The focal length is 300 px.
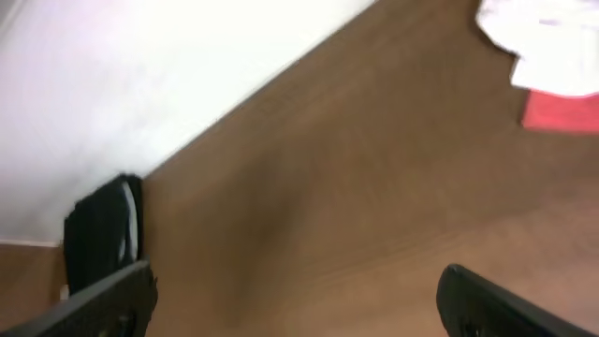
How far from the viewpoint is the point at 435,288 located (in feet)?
1.191

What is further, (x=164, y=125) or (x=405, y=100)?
(x=164, y=125)

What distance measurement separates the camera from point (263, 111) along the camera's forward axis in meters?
0.628

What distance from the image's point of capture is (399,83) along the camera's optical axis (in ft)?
1.549

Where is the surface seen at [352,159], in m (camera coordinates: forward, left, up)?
(0.478, -0.087, 0.012)

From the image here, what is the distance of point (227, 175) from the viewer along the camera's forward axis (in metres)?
0.631

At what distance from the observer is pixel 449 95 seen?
42.2cm

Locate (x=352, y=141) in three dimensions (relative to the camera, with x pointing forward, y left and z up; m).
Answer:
(0.488, -0.089, 0.041)

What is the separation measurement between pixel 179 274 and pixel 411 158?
507 mm

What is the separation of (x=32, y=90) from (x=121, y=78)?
0.490 feet

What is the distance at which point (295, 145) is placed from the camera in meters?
0.553

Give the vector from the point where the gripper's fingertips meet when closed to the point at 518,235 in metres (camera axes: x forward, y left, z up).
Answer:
(0.238, -0.246, -0.040)

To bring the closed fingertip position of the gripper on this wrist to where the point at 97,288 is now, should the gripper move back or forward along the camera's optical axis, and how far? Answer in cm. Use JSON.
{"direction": "back", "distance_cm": 2.3}

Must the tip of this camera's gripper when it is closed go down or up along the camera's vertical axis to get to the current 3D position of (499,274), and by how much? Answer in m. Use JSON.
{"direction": "down", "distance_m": 0.084}

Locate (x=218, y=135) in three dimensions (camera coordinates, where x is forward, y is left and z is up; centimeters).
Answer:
(68.7, 17.7, 7.3)

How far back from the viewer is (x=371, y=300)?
40.0cm

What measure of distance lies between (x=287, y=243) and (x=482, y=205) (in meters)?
0.286

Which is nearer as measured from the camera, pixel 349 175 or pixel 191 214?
pixel 349 175

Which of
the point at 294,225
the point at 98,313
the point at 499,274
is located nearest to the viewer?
the point at 98,313

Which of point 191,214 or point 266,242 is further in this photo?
point 191,214

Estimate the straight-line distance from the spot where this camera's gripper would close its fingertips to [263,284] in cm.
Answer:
44.1

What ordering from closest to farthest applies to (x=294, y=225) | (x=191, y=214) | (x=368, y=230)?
1. (x=368, y=230)
2. (x=294, y=225)
3. (x=191, y=214)

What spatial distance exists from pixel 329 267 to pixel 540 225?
0.261m

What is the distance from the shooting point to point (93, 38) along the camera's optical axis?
0.481m

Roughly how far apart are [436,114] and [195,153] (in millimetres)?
528

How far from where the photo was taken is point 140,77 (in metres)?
0.562

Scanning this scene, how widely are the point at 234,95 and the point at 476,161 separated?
47.9cm
